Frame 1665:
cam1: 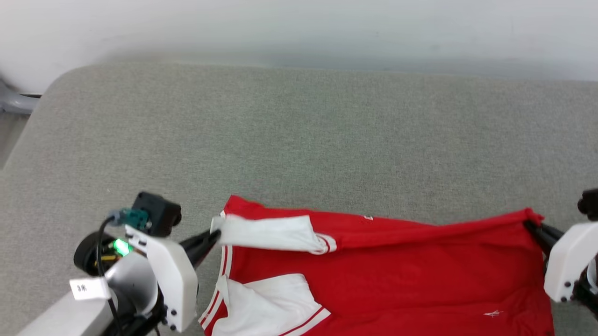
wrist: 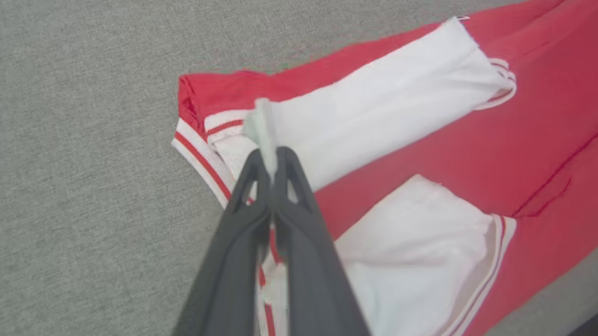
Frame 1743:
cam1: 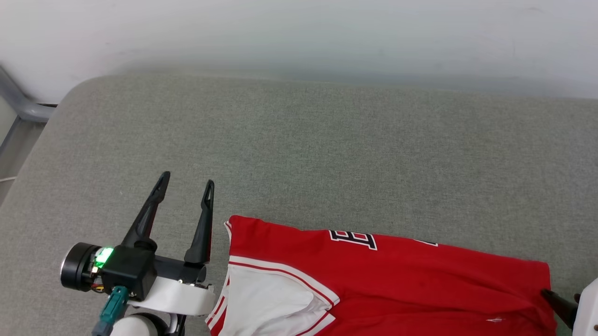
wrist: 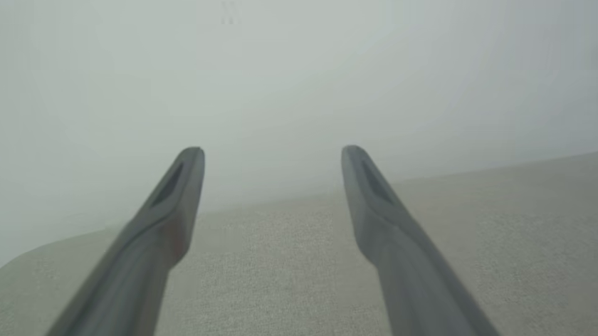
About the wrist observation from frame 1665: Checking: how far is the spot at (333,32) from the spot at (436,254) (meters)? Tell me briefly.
Roughly 0.160 meters.
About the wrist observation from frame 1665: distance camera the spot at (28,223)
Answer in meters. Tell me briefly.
0.188 meters.
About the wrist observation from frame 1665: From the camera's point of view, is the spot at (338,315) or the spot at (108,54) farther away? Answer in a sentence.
The farther one is the spot at (108,54).
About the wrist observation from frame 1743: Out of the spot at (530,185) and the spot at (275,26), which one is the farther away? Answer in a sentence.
That would be the spot at (275,26).
